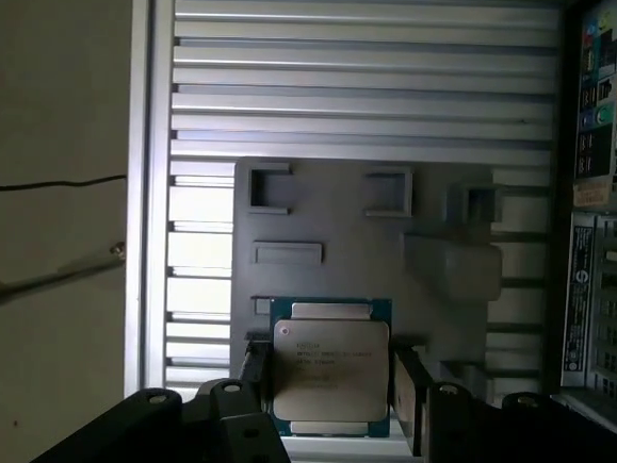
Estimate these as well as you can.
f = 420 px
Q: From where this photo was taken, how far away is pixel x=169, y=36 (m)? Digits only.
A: 0.355
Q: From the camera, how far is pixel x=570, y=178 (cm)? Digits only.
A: 34.2
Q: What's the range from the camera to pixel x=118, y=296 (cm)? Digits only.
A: 117.6
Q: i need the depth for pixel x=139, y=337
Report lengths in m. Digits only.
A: 0.362
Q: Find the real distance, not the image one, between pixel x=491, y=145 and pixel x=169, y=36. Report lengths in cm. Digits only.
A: 29.0
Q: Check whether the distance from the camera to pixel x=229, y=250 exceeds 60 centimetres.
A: No
